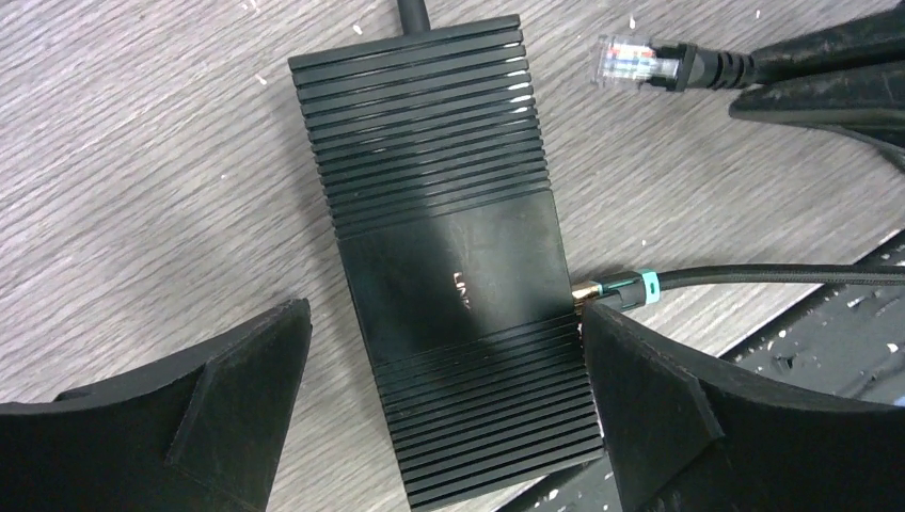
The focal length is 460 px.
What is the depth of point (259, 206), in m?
0.149
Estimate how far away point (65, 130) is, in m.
0.138
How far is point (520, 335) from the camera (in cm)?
14.2
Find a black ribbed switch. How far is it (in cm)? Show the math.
Position in the image: (419, 111)
Opposite edges: (349, 285), (561, 242)
Apparent size = √((561 − 349)² + (285 − 242)²) = 216 px
Real size ≈ 6.4 cm
Distance from the camera = focal length × real size / apparent size = 460 × 6.4 / 216 = 13.6 cm
